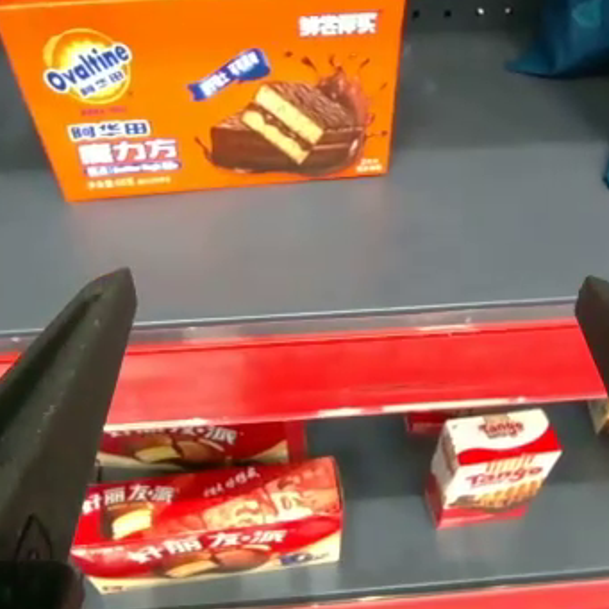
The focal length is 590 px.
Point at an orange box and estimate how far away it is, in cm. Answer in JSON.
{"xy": [200, 86], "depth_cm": 27.5}
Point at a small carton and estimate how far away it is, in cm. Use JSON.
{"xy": [191, 449], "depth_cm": 61.2}
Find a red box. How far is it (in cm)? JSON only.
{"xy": [172, 529], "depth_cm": 50.1}
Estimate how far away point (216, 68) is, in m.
0.269
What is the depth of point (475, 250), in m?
0.288
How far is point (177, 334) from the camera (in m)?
0.253
